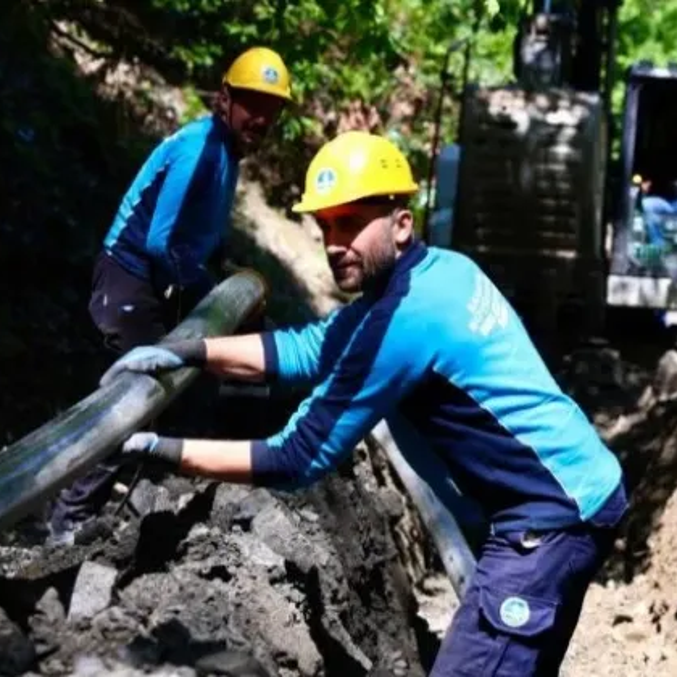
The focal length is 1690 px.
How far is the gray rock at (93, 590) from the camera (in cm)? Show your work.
Edge pixels: (94, 561), (79, 619)
Real size ≈ 15.7 cm
Size in pixels = sqrt((94 - 79)^2 + (619 - 561)^2) = 60 px
Distance = focal length * real size / size in pixels = 1690 * 15.7 / 60 = 442.2 cm
